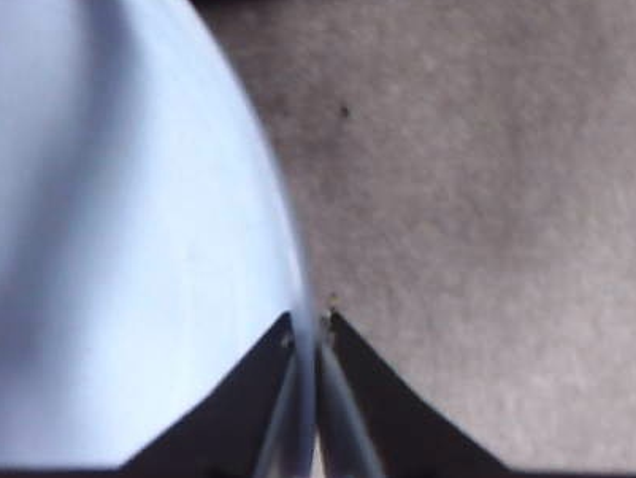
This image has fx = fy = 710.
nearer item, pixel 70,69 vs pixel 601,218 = pixel 70,69
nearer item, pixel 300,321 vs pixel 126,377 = pixel 300,321
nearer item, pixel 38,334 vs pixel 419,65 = pixel 38,334
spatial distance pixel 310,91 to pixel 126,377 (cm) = 12.5
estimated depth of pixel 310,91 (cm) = 24.9
